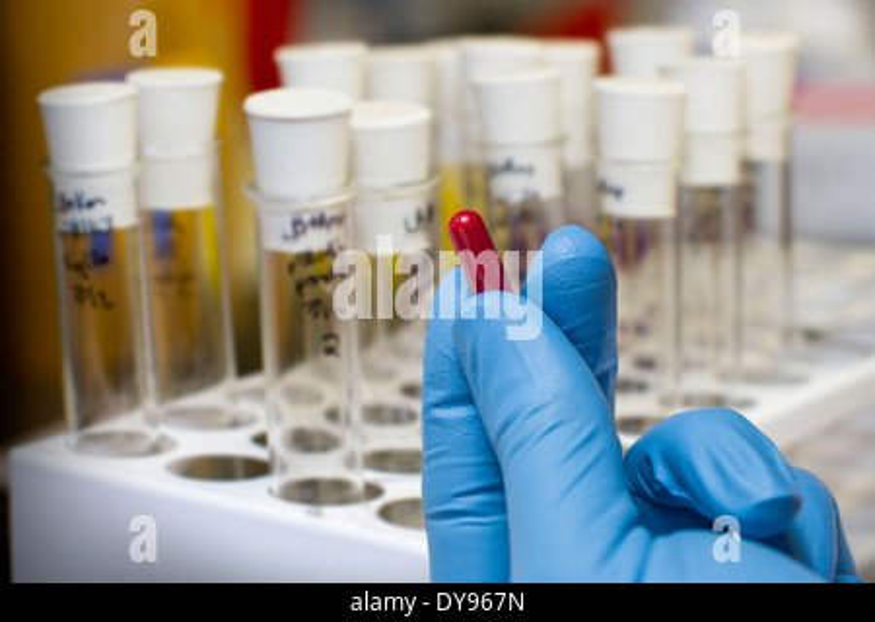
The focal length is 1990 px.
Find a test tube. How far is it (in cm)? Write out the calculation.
Location: (306, 294)
Endpoints: (294, 88), (317, 504)
Size in the image = sqrt((317 - 294)^2 + (504 - 88)^2) = 417 px
Actual size: about 10.5 cm
Depth = focal length * actual size / size in the image = 1990 * 10.5 / 417 = 50.1 cm
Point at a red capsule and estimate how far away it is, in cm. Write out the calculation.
Location: (477, 253)
Endpoints: (459, 212), (492, 290)
Size in the image = sqrt((492 - 459)^2 + (290 - 212)^2) = 85 px
Actual size: about 1.7 cm
Depth = focal length * actual size / size in the image = 1990 * 1.7 / 85 = 39.8 cm
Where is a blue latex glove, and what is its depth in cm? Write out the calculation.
Location: (574, 465)
Endpoints: (426, 360), (854, 578)
Size in the image = sqrt((854 - 426)^2 + (578 - 360)^2) = 480 px
Actual size: about 9.5 cm
Depth = focal length * actual size / size in the image = 1990 * 9.5 / 480 = 39.4 cm
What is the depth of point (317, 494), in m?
0.510
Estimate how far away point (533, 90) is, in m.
0.547
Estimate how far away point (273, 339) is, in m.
0.510
